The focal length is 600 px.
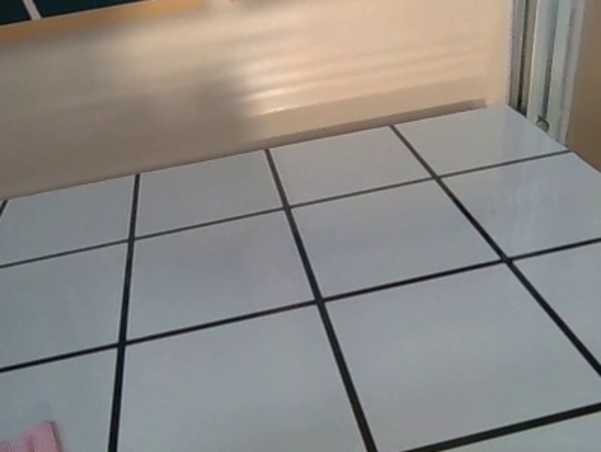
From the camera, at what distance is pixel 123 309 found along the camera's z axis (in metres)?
0.31

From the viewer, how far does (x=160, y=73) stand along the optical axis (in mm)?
465

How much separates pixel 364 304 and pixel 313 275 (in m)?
0.04

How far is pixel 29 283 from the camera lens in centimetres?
34.6

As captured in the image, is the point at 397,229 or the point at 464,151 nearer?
the point at 397,229

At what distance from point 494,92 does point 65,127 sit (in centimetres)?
35.6

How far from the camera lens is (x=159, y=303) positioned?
0.31 m

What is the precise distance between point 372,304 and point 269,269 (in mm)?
65

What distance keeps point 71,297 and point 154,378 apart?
0.09 m

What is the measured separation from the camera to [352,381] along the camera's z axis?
0.25 metres

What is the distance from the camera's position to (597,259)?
30.0 cm

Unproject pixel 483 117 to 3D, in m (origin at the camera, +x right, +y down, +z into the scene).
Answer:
(0.143, -0.084, 0.469)

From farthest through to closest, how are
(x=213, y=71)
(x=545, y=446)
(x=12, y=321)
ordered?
(x=213, y=71)
(x=12, y=321)
(x=545, y=446)

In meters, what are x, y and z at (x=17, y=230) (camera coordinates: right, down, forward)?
(-0.192, 0.003, 0.405)

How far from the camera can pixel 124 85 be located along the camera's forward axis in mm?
464

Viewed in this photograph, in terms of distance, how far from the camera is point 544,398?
229mm

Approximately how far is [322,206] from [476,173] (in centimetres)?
10.5

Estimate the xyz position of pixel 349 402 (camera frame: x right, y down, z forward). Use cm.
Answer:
(2.0, 7.2, 24.0)

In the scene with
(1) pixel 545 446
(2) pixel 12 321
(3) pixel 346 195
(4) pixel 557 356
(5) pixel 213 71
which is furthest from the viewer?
(5) pixel 213 71

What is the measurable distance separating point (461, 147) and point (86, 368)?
290 mm

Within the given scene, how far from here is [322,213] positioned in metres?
0.37

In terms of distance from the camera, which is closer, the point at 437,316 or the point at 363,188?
the point at 437,316
